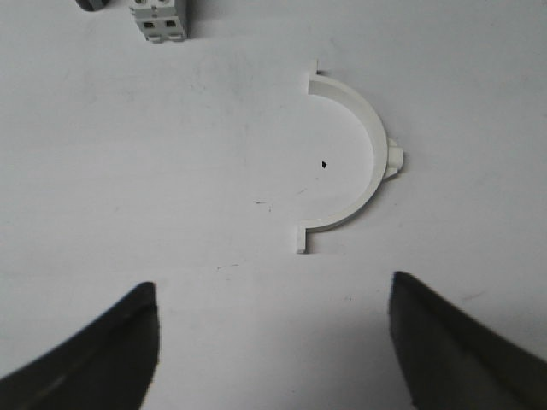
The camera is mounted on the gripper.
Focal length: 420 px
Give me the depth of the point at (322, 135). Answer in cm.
around 33.2 centimetres
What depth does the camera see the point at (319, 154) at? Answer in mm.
around 328 millimetres
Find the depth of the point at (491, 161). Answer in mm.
around 321 millimetres
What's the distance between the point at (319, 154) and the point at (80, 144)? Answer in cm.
around 19.0 centimetres
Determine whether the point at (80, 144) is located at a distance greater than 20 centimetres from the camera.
yes
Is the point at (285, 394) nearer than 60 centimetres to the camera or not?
yes
